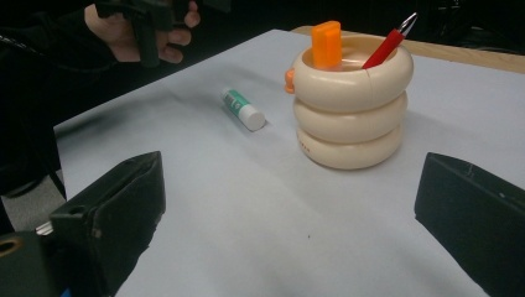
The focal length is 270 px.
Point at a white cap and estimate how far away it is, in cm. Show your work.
Pixel: (251, 119)
Endpoints: (242, 107), (261, 127)
Span in pixels = √((261 − 242)² + (127 − 107)²) = 28 px
Physical span ≈ 3.4 cm
Depth = focal length × physical span ÷ span in pixels = 270 × 3.4 ÷ 28 = 32.8 cm
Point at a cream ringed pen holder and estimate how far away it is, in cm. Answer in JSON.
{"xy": [351, 102], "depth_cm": 20.3}
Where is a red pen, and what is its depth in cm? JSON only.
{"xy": [398, 34], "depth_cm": 20.8}
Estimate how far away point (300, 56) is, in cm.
24.0
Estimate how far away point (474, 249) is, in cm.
6.9
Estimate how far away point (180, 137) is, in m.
0.36
